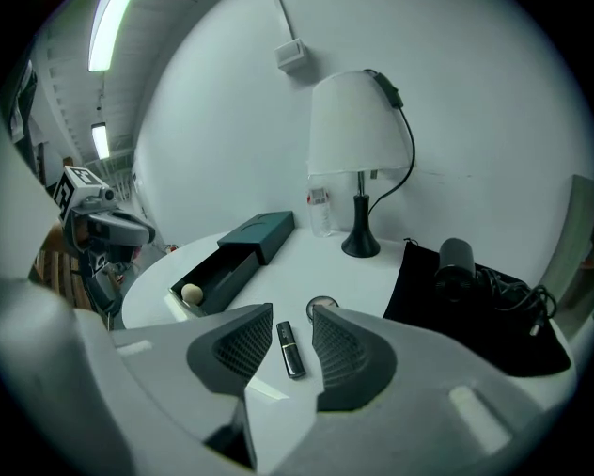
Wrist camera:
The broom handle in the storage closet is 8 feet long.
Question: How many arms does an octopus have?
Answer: An octopus has eight arms.

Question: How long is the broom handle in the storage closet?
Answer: The broom handle is 8 feet long.

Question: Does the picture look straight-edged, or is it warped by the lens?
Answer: It is warped by a fisheye-style lens, with curved lines and dark corners.

Question: distance the lipstick seen at [290, 349] and pixel [320, 122]
Answer: About 0.347 m

Question: Estimate depth: pixel [268, 336].
Answer: About 0.099 m

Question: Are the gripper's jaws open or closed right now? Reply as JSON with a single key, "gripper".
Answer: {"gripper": "open"}

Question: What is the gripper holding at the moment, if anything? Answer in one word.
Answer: Nothing

